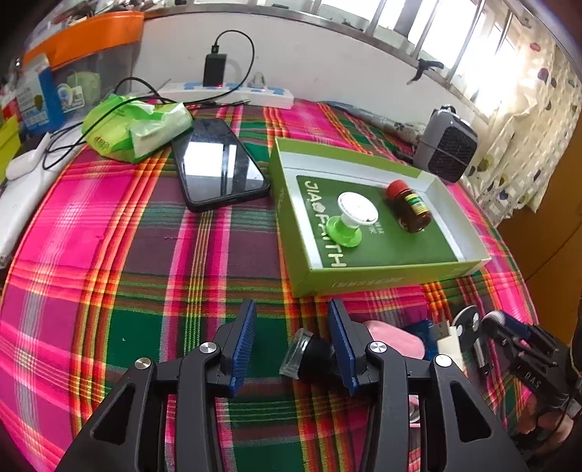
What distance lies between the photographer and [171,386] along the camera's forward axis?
0.061 metres

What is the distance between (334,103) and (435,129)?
26.7 centimetres

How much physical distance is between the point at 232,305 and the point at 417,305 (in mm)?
147

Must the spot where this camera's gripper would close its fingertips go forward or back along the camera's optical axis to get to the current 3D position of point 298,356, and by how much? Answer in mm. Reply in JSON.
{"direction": "back", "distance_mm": 28}

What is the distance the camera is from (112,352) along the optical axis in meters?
0.090

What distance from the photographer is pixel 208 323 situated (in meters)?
0.120

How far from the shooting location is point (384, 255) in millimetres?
186

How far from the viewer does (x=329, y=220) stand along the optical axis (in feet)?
0.611

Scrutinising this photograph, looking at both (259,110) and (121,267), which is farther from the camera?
(259,110)

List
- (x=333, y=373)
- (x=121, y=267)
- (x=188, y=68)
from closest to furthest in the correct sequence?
(x=333, y=373) < (x=121, y=267) < (x=188, y=68)

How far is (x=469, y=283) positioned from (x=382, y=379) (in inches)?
9.15

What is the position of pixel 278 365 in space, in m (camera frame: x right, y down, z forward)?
(-0.007, 0.067, 0.115)

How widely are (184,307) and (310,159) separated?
185 millimetres

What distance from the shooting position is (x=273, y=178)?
0.636 feet

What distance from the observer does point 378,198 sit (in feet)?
0.776

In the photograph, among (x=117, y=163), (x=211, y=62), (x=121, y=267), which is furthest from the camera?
(x=211, y=62)

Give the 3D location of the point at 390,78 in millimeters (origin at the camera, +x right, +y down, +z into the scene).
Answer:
(252, -426, 403)

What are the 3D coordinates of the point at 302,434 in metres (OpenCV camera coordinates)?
(0.007, 0.104, 0.092)

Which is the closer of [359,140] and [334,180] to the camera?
[334,180]

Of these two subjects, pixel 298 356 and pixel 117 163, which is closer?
pixel 298 356

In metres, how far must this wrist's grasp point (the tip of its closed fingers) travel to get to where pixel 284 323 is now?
0.012

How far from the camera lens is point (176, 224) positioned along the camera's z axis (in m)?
0.155

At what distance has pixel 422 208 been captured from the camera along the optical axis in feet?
0.647

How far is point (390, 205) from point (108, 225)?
0.924ft

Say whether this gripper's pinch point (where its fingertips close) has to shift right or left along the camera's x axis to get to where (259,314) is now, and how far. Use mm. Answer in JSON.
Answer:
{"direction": "left", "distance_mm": 19}

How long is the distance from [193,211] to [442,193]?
309 millimetres

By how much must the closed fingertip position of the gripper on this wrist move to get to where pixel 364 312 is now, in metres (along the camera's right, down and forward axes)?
(0.053, 0.012, 0.018)
